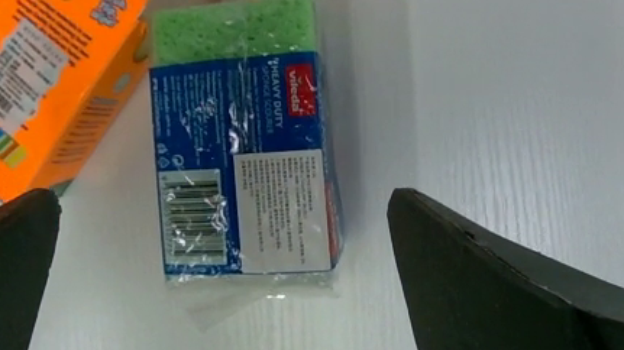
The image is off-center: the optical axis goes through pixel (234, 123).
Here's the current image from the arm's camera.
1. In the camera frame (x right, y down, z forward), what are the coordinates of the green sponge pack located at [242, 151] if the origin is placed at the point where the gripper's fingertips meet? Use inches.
(0.3, -0.3, 3.4)
